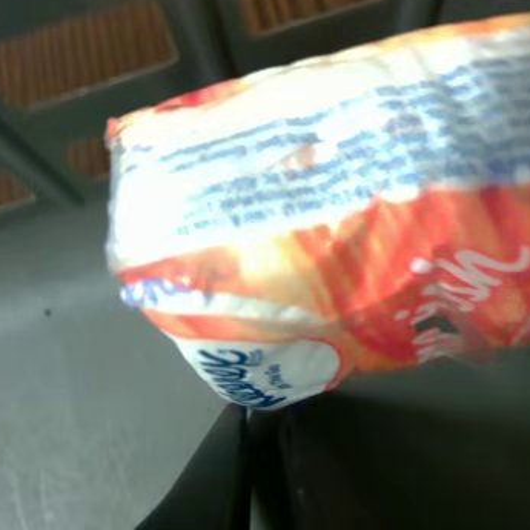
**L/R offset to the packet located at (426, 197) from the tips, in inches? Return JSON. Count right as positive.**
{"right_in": 0.7}

